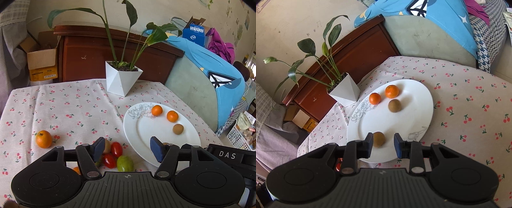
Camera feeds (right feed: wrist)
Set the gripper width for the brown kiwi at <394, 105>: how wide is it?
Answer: Somewhere near 2.6 cm.
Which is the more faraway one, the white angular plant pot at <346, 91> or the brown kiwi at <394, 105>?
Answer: The white angular plant pot, it's more distant.
